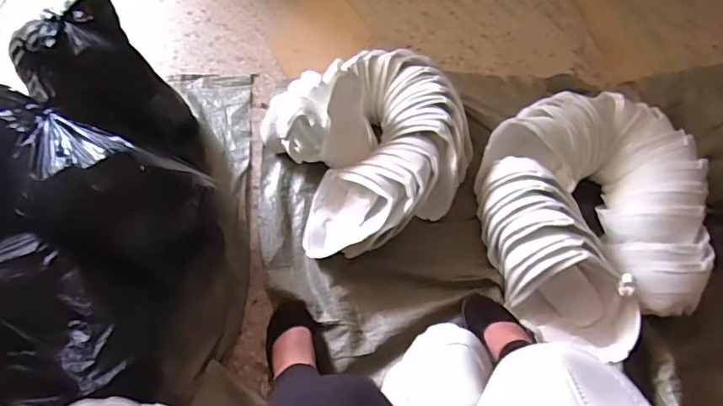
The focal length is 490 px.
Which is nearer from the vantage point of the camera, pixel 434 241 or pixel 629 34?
pixel 434 241

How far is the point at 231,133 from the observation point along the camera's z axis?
4.210 ft

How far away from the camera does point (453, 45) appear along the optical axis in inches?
57.61

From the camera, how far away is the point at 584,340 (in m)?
0.898

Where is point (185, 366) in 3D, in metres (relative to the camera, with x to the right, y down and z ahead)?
(-0.305, 0.285, 0.859)

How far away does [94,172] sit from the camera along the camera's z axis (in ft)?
2.645

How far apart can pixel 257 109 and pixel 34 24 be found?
0.518 meters

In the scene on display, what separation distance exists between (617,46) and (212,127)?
124.0cm

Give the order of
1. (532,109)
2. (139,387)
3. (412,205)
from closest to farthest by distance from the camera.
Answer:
1. (139,387)
2. (412,205)
3. (532,109)

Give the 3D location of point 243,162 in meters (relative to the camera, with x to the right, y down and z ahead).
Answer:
(-0.290, -0.100, 1.213)

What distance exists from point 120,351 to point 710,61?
1.641 meters

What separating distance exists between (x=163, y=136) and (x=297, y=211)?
0.363 metres

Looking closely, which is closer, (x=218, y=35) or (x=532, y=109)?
(x=532, y=109)

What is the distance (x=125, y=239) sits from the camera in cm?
82.8

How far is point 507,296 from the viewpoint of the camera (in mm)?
942

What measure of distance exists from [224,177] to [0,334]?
573mm

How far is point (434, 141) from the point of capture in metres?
1.046

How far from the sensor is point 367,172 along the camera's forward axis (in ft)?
3.337

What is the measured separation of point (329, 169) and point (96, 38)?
0.584 meters

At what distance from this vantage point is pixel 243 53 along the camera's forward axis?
4.906ft

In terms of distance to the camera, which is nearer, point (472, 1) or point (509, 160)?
point (509, 160)

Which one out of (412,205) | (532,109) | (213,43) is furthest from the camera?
(213,43)

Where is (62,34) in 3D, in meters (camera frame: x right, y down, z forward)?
(-0.630, -0.354, 1.043)
